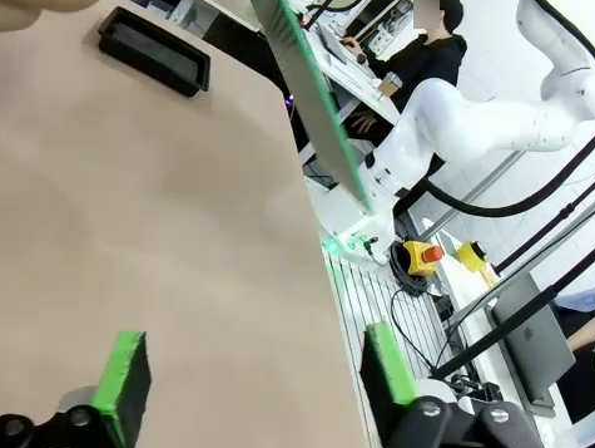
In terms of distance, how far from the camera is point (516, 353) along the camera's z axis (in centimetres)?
111.5

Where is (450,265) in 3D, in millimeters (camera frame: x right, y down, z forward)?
(443, 119, 1264)

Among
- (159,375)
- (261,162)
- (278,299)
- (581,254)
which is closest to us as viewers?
(159,375)

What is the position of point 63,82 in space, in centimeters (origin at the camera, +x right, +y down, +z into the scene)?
(-28.4, -17.4, 48.5)

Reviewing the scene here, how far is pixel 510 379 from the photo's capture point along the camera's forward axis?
3.505 feet

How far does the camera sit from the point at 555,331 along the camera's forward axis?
3.182 feet

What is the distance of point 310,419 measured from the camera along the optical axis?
0.402m

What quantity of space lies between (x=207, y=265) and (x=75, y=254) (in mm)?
141

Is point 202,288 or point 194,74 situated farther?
point 194,74

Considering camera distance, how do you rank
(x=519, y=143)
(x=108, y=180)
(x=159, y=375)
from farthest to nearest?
(x=519, y=143) → (x=108, y=180) → (x=159, y=375)

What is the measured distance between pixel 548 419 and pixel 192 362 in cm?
117.0

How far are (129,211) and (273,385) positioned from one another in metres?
0.219

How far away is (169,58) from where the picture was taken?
69.0 cm

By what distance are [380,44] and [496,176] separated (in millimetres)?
2672

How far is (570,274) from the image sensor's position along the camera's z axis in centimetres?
65.5

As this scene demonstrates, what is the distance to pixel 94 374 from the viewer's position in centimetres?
29.5

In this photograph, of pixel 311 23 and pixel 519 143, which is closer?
pixel 519 143

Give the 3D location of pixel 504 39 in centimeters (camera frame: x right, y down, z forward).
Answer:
(171.7, -148.4, 325.4)

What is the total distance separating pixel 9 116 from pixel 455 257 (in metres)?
1.256

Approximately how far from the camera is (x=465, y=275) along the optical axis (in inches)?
51.01

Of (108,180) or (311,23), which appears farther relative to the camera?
(311,23)

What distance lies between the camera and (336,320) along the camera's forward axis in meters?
0.536

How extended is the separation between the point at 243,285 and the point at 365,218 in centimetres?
55.6
